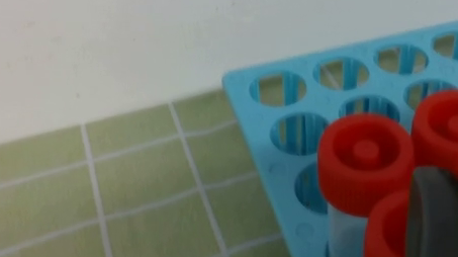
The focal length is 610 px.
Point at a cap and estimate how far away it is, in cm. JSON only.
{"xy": [365, 154], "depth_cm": 18.6}
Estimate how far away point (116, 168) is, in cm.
32.9
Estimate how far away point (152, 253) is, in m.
0.286
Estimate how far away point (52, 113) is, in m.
0.343
